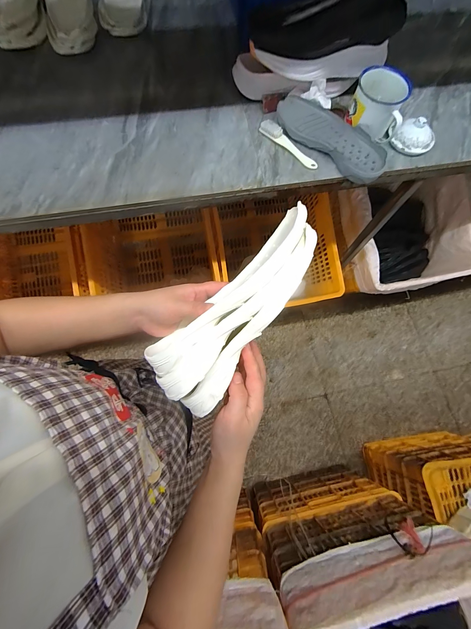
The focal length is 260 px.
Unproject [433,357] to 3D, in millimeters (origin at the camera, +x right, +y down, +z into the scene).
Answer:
(1102, 238, 1436)

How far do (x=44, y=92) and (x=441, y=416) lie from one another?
2.02m

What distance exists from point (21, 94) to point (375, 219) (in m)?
1.09

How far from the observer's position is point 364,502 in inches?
32.83

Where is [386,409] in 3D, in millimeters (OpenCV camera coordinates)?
(753, 472, 1291)

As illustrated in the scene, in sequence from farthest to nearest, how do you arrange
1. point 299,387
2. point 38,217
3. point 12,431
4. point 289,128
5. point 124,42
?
point 299,387, point 124,42, point 289,128, point 38,217, point 12,431

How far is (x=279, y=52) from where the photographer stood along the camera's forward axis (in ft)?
1.80

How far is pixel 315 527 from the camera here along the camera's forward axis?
783 mm

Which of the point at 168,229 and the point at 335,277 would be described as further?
the point at 168,229

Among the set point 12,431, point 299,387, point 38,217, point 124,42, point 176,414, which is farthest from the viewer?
point 299,387

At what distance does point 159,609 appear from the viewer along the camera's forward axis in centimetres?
26.4

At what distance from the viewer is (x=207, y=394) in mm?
299

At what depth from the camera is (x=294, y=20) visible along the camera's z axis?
0.53 metres

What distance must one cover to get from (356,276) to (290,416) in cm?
73.6

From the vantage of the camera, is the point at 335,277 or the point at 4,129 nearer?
the point at 4,129

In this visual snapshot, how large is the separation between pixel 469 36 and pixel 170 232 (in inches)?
51.74

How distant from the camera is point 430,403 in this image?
4.349 feet

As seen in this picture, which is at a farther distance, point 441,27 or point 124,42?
point 441,27

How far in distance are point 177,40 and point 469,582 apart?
4.498ft

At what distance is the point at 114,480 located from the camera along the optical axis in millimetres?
224

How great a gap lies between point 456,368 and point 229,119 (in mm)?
1651

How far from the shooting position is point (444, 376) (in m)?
1.40

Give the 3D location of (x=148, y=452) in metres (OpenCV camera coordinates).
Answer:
(-0.104, 0.164, 0.308)
